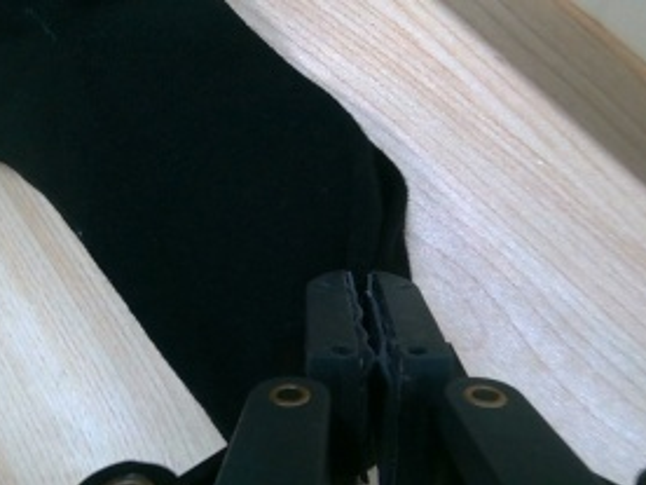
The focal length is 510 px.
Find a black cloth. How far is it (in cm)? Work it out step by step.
Pixel: (218, 181)
Edge pixels: (73, 226), (270, 53)
Span in the image = sqrt((270 - 73)^2 + (226 - 53)^2) = 262 px
True span: about 7.8 cm
Distance = focal length * true span / span in the image = 510 * 7.8 / 262 = 15.2 cm
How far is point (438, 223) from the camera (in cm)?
13.7
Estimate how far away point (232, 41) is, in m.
0.152
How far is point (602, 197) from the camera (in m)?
0.130
